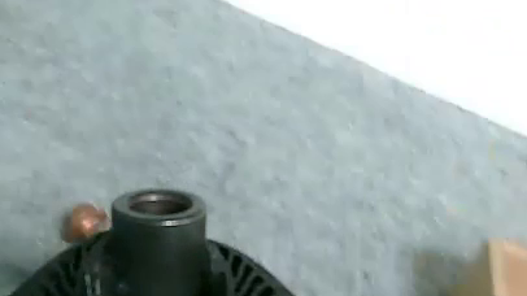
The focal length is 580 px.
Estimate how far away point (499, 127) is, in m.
0.423
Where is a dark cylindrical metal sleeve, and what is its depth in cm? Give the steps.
Pixel: (157, 249)
Edges: (115, 291), (203, 285)
Span in the image = √((203 - 115)² + (291 - 285)²) = 88 px
Physical span ≈ 1.7 cm
Depth = focal length × physical span / span in the image = 580 × 1.7 / 88 = 11.2 cm
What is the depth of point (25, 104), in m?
0.316
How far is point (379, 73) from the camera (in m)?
0.443
